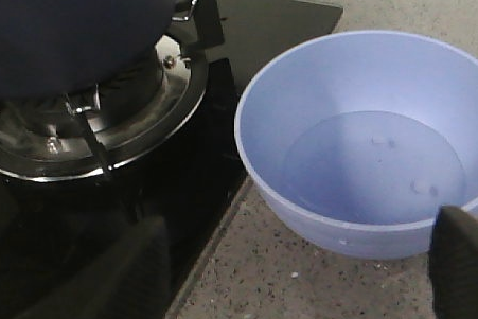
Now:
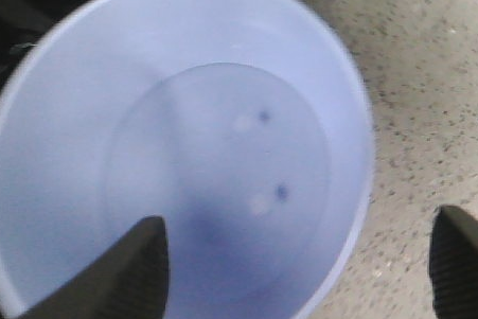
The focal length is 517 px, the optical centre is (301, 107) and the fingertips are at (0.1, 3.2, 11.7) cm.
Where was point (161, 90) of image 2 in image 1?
[336, 119]
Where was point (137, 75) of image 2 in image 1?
[325, 103]
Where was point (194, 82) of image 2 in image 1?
[361, 118]
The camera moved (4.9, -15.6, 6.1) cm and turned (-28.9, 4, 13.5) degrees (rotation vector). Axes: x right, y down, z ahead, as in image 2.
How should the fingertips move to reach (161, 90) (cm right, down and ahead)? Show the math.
In image 1: (336, 119)
Lens distortion: small
With the camera's turn undone = (336, 119) rotated by (28.9, -4, -13.5) degrees = (270, -166)
Disparity in y = -166 − 90 = -256 px
Pixels from centre = -166 − 107 = -273 px
Depth = (focal length × move down − pixels from centre × move ahead) / disparity = (517 × (-15.6) − (-273) × 6.1) / (-256) = (-8065.2 − (-1665.3)) / (-256) = -6399.9 / (-256) = 25.0 cm
Right of the camera = (x − centre x) × depth / focal length = (161 − 301) × 25.0 / 517 = -6.8 cm
Down from the camera = (y − centre y) × depth / focal length = (90 − 107) × 25.0 / 517 = -0.8 cm
Offset = (right, down, depth) − fingertips = (-6.8, -0.8, 25.0) − (0.1, 3.2, 11.7) = (-6.9, -4.0, 13.3) cm
Between the fingers? no
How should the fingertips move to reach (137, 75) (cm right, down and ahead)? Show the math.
In image 1: (325, 103)
Lens distortion: small
With the camera's turn undone = (325, 103) rotated by (28.9, -4, -13.5) degrees = (253, -183)
Disparity in y = -183 − 75 = -258 px
Pixels from centre = -183 − 107 = -290 px
Depth = (focal length × move down − pixels from centre × move ahead) / disparity = (517 × (-15.6) − (-290) × 6.1) / (-258) = (-8065.2 − (-1769)) / (-258) = -6296.2 / (-258) = 24.4 cm
Right of the camera = (x − centre x) × depth / focal length = (137 − 301) × 24.4 / 517 = -7.7 cm
Down from the camera = (y − centre y) × depth / focal length = (75 − 107) × 24.4 / 517 = -1.5 cm
Offset = (right, down, depth) − fingertips = (-7.7, -1.5, 24.4) − (0.1, 3.2, 11.7) = (-7.8, -4.7, 12.7) cm
Between the fingers? no
